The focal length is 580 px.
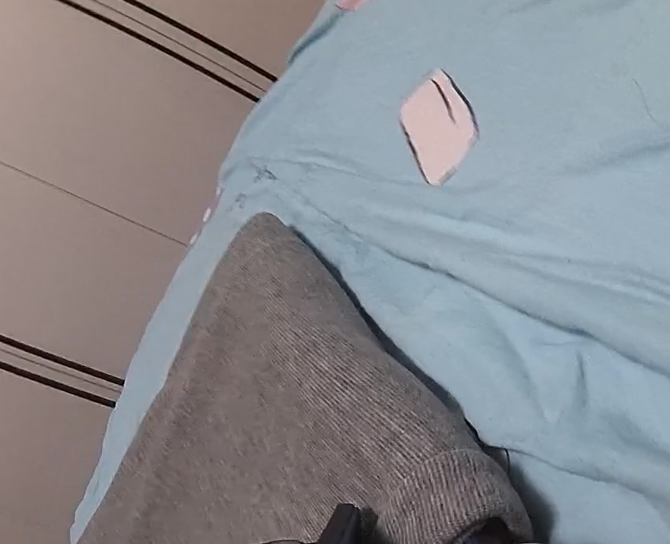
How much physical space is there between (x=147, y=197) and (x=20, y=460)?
87.5cm

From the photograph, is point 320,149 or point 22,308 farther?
point 22,308

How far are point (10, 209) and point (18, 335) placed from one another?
0.352 meters

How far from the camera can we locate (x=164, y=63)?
1.458 meters

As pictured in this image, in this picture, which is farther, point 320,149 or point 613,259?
point 320,149

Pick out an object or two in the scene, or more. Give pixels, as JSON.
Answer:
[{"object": "pants", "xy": [287, 400]}]

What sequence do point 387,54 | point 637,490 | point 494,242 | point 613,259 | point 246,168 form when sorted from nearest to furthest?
1. point 637,490
2. point 613,259
3. point 494,242
4. point 387,54
5. point 246,168

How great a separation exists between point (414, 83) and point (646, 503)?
0.883 feet

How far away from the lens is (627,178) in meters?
0.172

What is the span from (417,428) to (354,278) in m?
0.155

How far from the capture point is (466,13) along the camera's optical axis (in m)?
0.314

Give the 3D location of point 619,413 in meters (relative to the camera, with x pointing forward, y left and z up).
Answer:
(0.139, -0.075, -0.035)

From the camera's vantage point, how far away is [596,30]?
0.213m

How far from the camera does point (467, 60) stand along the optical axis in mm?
290

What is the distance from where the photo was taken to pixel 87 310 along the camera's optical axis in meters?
1.558

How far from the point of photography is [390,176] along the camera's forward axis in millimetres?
304

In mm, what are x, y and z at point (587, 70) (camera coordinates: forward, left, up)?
(208, -95, 83)

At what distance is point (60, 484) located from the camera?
164.1cm
